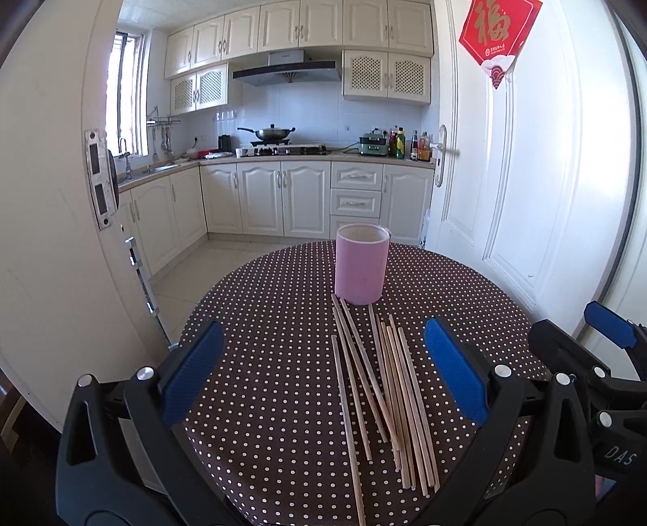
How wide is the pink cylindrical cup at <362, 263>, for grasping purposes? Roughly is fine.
around 73 mm

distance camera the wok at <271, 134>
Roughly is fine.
around 1910 mm

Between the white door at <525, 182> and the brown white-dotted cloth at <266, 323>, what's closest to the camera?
the brown white-dotted cloth

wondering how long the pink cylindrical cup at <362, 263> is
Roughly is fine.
around 129 mm

